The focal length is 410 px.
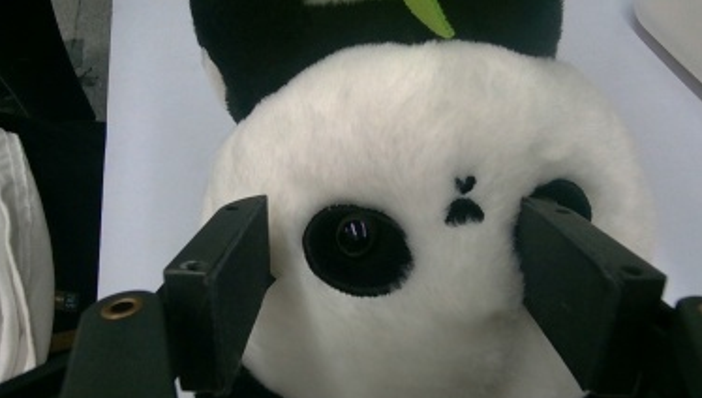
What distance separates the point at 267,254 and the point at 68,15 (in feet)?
5.784

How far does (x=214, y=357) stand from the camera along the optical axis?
0.219 ft

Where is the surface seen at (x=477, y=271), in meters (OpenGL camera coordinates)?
(0.031, -0.018, -0.099)

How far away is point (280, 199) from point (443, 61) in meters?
0.057

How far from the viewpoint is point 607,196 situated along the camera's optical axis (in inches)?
3.69

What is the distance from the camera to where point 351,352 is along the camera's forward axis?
0.380 feet

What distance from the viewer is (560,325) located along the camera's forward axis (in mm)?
76

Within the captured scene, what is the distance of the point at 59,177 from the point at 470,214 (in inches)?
12.67

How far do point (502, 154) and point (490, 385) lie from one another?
5.9cm

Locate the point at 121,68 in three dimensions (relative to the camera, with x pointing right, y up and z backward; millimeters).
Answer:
(-150, 85, -263)

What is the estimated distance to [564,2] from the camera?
0.916 ft

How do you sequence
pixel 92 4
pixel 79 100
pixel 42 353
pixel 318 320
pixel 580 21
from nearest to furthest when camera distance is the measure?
pixel 318 320 < pixel 42 353 < pixel 580 21 < pixel 79 100 < pixel 92 4

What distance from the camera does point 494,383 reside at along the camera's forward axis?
100 mm

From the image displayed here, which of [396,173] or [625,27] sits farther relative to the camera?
[625,27]

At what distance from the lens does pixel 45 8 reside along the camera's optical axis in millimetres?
385

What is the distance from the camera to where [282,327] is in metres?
0.104

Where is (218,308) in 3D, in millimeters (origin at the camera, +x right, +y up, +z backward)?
(-21, -18, -66)

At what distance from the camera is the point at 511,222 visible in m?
0.096

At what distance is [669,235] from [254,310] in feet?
0.654

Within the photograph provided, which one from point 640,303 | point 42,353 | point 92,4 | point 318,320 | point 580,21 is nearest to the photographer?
point 640,303

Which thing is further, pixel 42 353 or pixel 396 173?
pixel 42 353

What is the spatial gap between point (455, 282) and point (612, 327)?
0.048 meters

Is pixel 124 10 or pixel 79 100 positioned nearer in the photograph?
pixel 124 10
